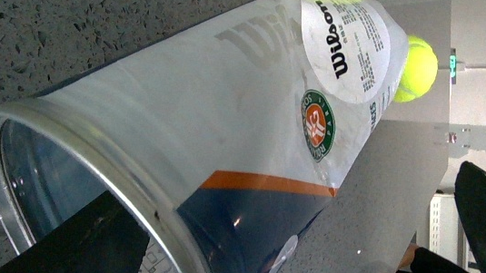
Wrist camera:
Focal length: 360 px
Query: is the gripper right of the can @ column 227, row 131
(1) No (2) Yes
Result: 2
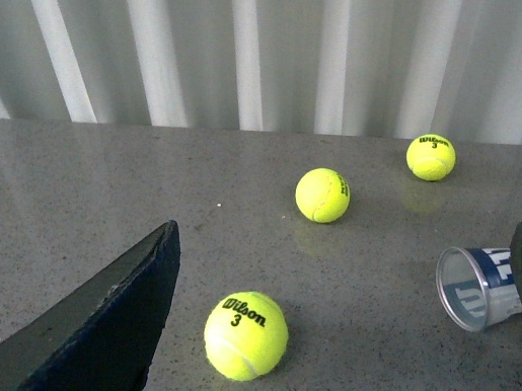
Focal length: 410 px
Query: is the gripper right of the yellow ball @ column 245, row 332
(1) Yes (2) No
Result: 1
